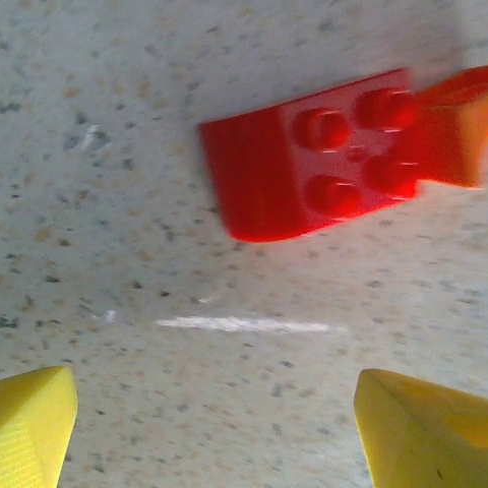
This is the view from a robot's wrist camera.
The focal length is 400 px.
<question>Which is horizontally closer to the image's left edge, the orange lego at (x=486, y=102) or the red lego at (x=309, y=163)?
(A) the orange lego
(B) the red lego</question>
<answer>(B)</answer>
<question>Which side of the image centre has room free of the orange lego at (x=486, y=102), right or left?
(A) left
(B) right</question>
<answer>(A)</answer>
